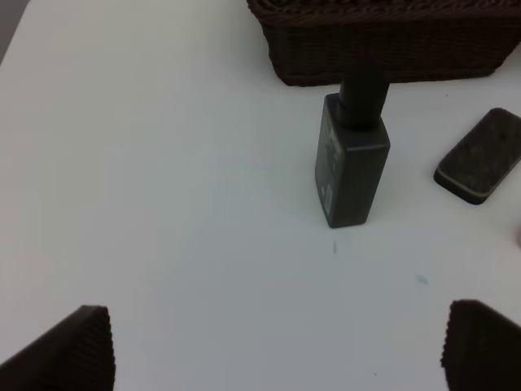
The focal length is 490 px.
In the camera on the hand, the dark basket at [383, 49] is how much up or down from the gripper center line, in inches? Number only. Use signs: + is up. +0.8
Distance between end-effector fingertips and the pump bottle at [352, 163], in inches? Number only. 9.2
Distance of the dark basket at [383, 49] from the lens, in inches? Number only. 18.6
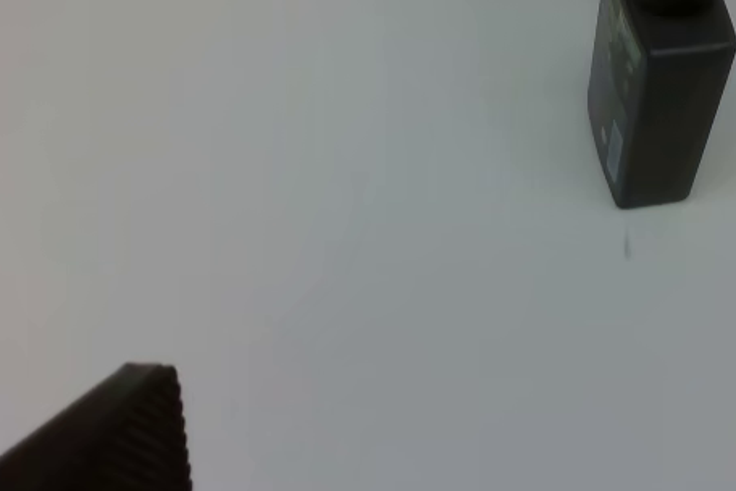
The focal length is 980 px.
Distance between end-effector fingertips and the pump bottle at [660, 89], in inches? Number only. 9.4
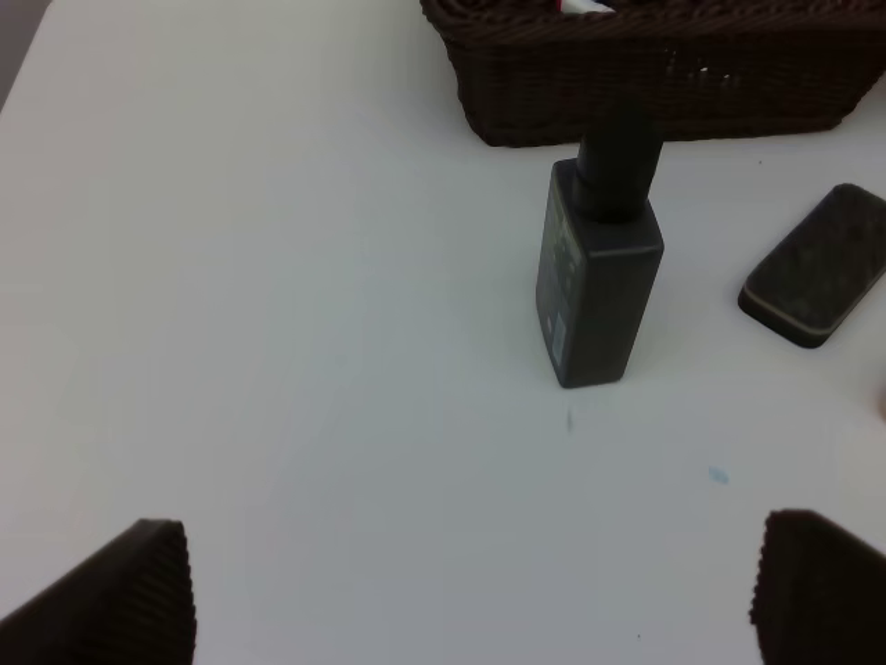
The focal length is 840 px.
Distance between end-effector fingertips and the pump bottle at [598, 277], in inches? Number only. 9.2
